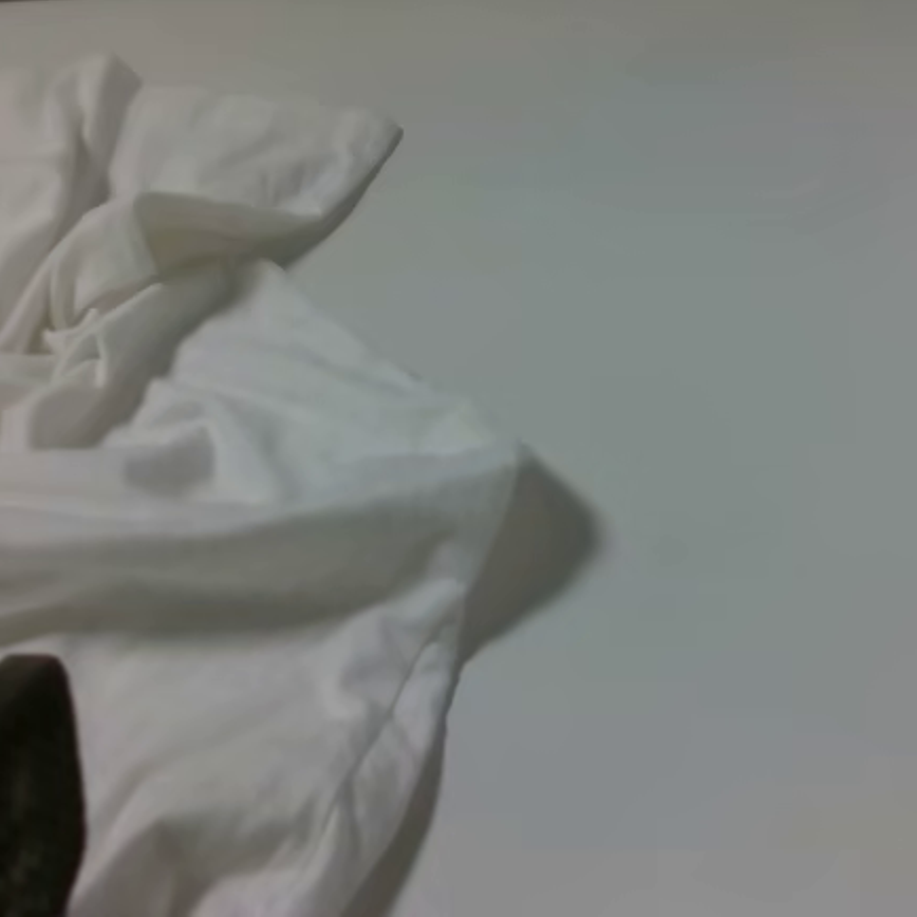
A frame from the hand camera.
Can you see if the cloth at <129, 463> is left of the fingertips? Write 1 for yes and 0 for no.
1

If the hand keeps moving straight where it points, how far until the fingertips are level with the cloth at <129, 463>?
Still 303 millimetres.

